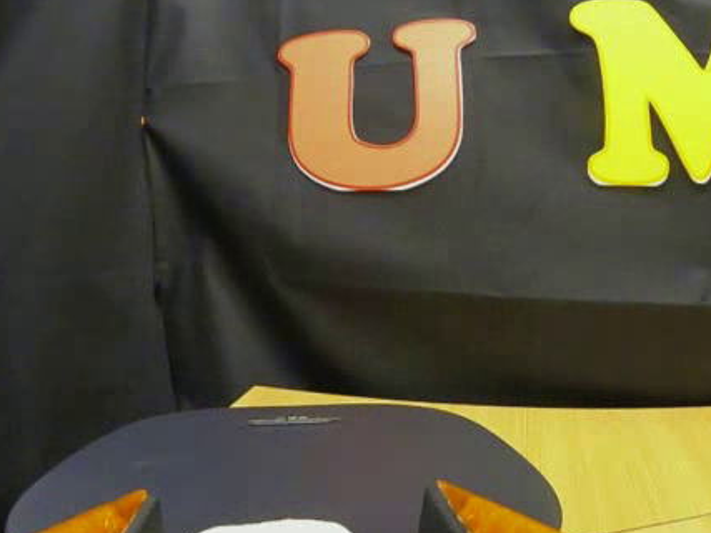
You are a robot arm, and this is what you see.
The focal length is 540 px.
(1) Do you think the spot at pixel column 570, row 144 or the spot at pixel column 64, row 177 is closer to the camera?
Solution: The spot at pixel column 570, row 144.
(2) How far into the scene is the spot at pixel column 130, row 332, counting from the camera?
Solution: Around 89.6cm.
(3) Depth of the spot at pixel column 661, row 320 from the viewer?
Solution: Around 61.6cm.
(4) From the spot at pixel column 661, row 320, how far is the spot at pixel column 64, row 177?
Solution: Around 94.7cm.
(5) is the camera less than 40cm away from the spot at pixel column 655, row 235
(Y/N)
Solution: N.
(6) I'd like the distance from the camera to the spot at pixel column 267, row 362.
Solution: Around 87.5cm.
